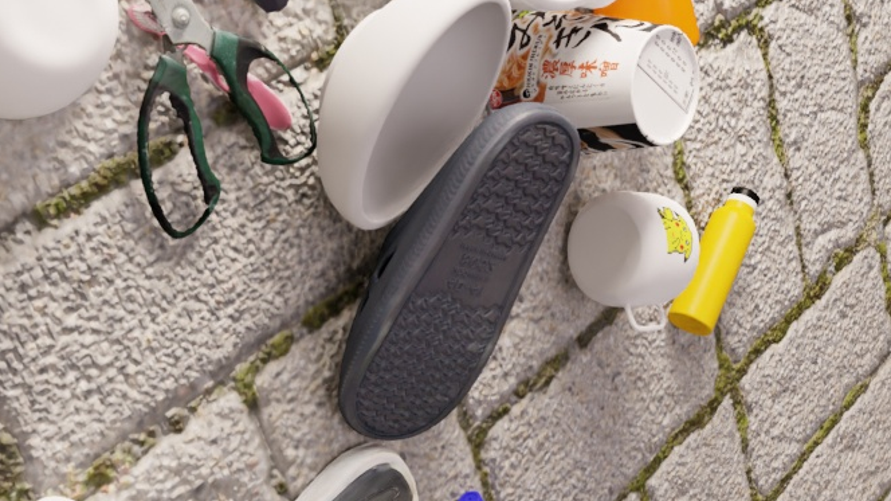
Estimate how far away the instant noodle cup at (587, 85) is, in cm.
92.7
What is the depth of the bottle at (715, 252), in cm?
114.4
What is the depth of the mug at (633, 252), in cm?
100.0
